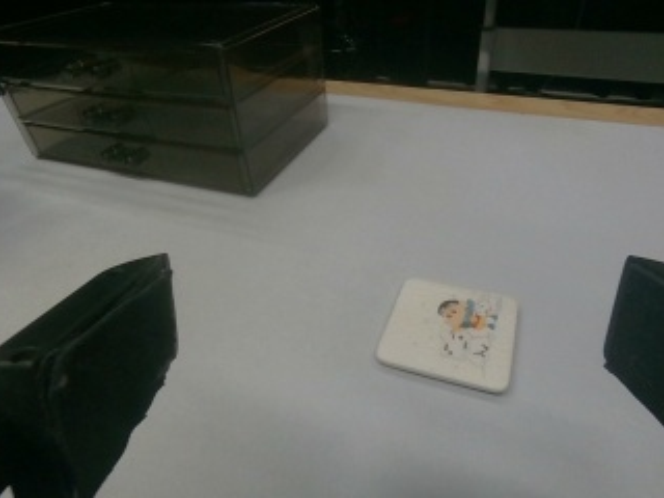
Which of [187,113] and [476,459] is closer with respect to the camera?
[476,459]

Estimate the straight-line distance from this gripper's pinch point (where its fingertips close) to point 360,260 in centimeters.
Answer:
15.4

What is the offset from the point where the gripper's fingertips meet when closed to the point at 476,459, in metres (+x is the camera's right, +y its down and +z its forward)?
(0.043, 0.073, 0.057)

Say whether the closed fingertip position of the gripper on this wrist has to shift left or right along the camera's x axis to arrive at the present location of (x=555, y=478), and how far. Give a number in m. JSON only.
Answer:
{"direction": "right", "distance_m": 0.069}

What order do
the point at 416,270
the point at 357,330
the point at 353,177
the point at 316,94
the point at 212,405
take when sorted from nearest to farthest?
the point at 212,405
the point at 357,330
the point at 416,270
the point at 353,177
the point at 316,94

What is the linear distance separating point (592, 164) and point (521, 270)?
14.4 centimetres

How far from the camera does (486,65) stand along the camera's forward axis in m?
1.617

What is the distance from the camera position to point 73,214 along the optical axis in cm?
33.2

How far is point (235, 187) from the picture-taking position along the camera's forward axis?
33.1 cm

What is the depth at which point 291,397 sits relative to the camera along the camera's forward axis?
19.7cm

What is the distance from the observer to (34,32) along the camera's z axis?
36.2 cm

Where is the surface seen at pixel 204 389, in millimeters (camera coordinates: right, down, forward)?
(-57, 63, 205)

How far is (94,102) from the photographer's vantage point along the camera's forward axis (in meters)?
0.343

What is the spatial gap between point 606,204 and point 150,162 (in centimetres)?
33.1

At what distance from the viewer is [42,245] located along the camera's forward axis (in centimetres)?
30.4

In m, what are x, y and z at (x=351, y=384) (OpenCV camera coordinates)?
(0.009, 0.060, 0.200)

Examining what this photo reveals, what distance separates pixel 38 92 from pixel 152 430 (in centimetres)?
31.3

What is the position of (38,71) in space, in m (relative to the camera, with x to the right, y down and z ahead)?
(-0.226, -0.137, 0.351)

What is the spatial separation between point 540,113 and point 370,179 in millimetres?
216

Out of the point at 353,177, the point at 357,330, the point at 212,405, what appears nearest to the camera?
the point at 212,405

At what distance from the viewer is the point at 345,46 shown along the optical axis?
1.901 meters

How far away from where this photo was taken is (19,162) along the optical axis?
40.9 centimetres

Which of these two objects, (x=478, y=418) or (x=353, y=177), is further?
(x=353, y=177)

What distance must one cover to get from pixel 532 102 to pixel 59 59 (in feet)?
1.415

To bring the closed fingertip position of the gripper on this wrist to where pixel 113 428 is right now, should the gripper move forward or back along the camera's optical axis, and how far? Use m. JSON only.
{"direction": "back", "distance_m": 0.045}

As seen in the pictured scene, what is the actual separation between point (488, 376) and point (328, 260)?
0.374 feet

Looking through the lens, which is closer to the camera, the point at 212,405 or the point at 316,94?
the point at 212,405
